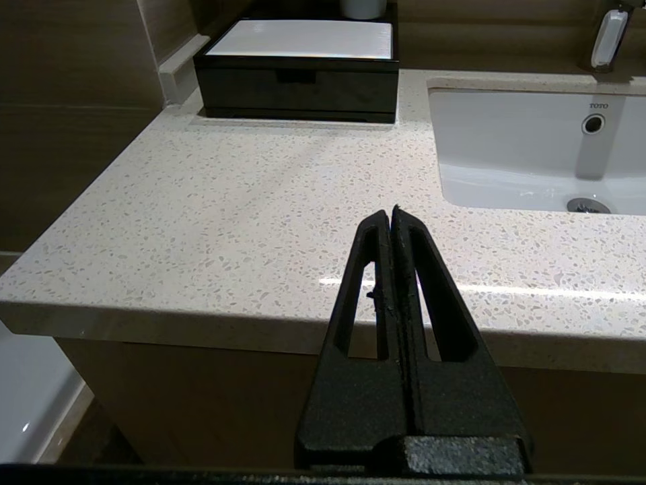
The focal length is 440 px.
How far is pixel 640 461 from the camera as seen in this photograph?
0.365 m

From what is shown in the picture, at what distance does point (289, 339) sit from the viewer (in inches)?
11.79

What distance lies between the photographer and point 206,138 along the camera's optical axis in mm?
471

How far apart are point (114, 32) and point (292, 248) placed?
332 millimetres

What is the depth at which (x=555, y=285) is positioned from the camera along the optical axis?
283mm

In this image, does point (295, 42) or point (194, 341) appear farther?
point (295, 42)

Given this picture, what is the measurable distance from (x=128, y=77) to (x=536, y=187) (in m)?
0.548

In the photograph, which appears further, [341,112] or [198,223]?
[341,112]

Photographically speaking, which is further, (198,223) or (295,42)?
(295,42)

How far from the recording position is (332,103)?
478 mm

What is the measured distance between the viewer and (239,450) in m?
0.444

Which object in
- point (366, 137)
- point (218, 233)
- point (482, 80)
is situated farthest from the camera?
point (482, 80)

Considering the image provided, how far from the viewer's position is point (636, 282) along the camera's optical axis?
10.96 inches

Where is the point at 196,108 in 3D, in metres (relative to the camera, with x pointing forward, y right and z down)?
(0.522, -0.146, -0.155)

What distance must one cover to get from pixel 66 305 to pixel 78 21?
1.076 ft

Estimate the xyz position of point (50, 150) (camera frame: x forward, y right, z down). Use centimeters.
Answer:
(58.1, -34.6, -11.7)

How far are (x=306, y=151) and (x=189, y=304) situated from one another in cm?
20.8

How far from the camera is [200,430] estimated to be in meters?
0.421

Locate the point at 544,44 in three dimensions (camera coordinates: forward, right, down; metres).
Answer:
(0.638, 0.333, -0.298)

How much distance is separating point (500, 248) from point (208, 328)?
215mm

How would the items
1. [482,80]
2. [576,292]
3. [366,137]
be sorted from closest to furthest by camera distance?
[576,292] < [366,137] < [482,80]

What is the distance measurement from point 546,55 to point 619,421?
1.770 ft

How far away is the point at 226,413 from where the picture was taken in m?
0.389
